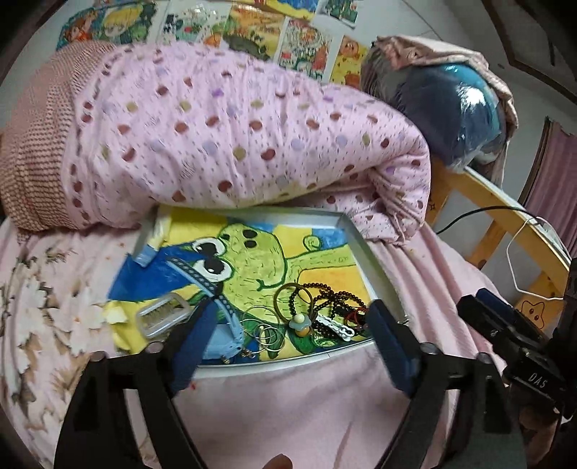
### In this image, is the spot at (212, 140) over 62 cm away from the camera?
no

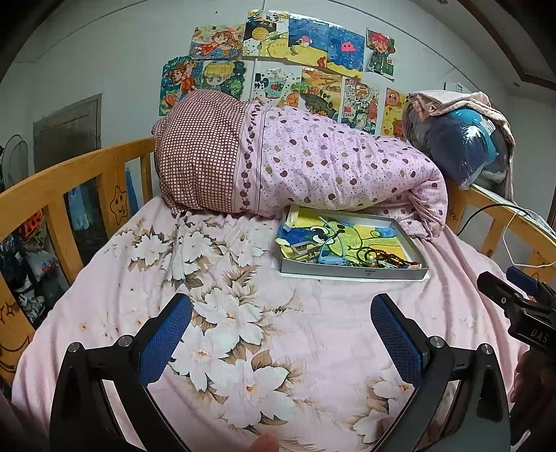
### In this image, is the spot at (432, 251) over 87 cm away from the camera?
no

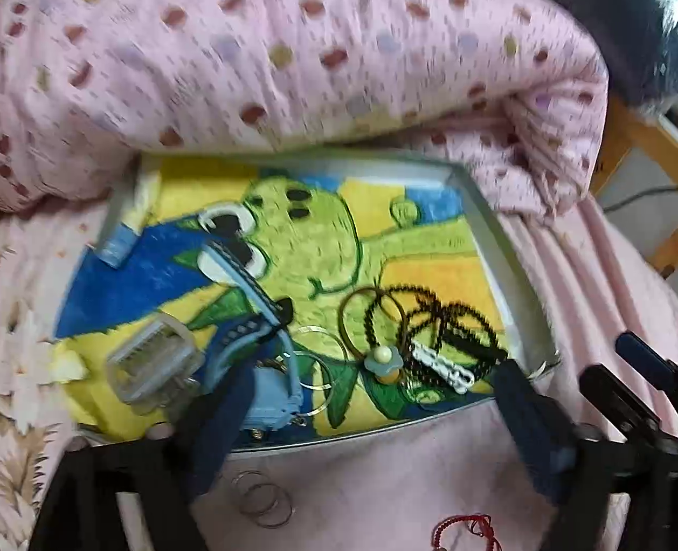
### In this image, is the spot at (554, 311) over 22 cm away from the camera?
yes

